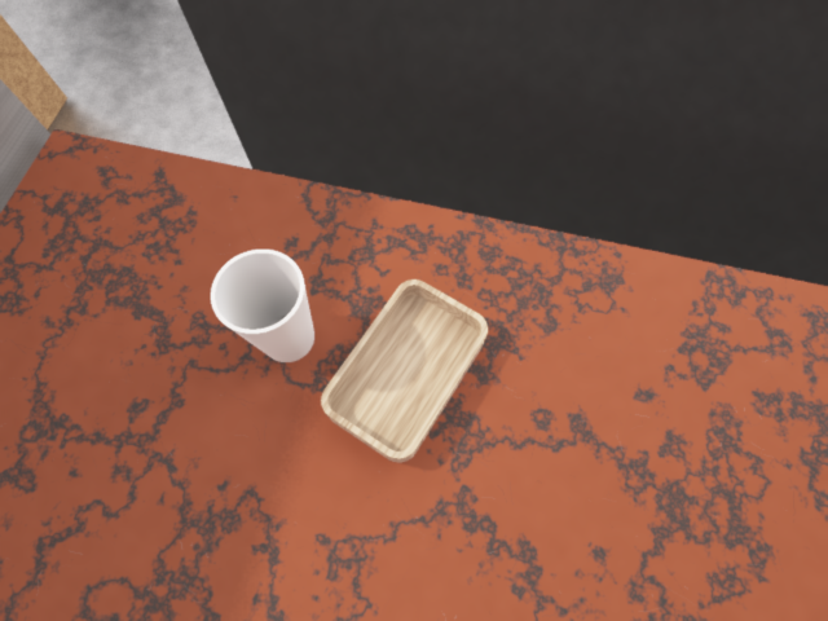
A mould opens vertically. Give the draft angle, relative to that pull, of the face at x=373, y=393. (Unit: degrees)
90
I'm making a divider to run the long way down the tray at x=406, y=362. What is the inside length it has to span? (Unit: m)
0.145
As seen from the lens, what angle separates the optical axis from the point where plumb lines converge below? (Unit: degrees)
23
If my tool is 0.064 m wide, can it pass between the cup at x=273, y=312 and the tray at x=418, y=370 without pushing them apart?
Nope.
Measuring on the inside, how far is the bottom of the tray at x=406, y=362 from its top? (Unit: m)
0.025
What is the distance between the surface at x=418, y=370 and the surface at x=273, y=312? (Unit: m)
0.153
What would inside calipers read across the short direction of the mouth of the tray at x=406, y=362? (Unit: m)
0.086
